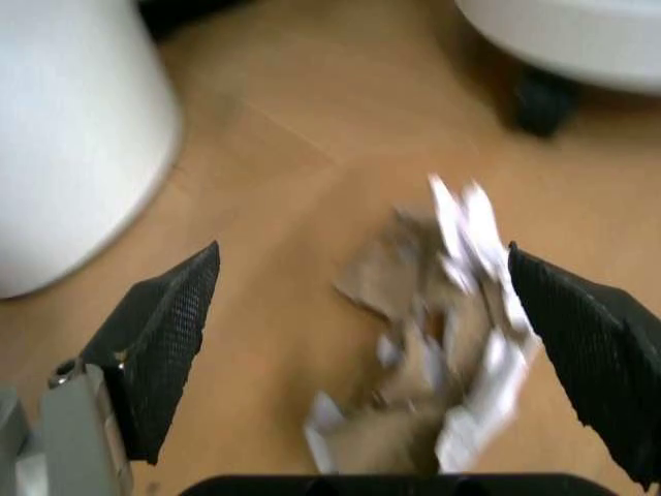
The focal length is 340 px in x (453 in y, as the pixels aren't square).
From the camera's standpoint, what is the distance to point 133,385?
0.069 m

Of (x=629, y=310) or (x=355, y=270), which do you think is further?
(x=355, y=270)

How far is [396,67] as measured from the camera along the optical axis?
489 millimetres

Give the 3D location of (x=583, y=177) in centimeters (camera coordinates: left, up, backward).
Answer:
(-25.0, 5.5, -31.8)

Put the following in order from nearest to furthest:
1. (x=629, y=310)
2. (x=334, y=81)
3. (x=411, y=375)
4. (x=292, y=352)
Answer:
(x=629, y=310) → (x=411, y=375) → (x=292, y=352) → (x=334, y=81)

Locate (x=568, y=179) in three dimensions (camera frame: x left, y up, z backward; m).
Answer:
(-0.238, 0.054, -0.322)

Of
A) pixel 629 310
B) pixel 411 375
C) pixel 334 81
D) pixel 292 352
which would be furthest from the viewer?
pixel 334 81

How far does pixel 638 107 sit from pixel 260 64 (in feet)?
1.755

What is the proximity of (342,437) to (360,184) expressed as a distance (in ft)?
0.759

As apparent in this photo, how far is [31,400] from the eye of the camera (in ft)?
1.175

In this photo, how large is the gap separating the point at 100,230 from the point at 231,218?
6.42 inches

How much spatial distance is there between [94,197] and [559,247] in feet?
1.625

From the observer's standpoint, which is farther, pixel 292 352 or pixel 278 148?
pixel 278 148

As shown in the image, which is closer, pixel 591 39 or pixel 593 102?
pixel 591 39

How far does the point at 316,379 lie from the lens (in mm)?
290

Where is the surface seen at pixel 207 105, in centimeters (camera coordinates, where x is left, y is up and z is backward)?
(20.7, 19.1, -57.9)

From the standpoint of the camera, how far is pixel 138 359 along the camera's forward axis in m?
0.071

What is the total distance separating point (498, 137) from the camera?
372 millimetres

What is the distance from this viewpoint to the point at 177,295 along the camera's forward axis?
0.088 m

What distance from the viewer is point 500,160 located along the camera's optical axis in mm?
354

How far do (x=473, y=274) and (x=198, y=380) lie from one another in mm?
256

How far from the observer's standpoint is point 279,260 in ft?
1.203

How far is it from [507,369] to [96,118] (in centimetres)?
43.9
